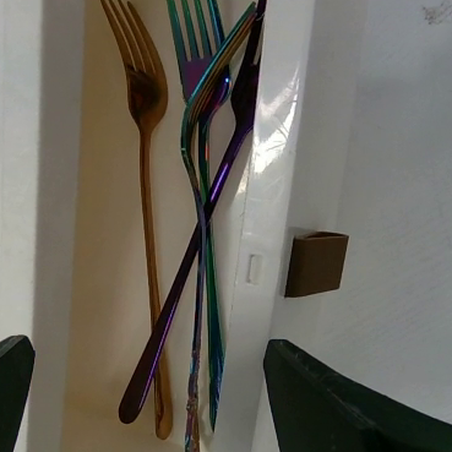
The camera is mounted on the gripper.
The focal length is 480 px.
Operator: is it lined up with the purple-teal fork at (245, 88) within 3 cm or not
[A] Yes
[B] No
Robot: [B]
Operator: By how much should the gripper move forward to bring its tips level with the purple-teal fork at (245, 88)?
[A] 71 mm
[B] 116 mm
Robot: [B]
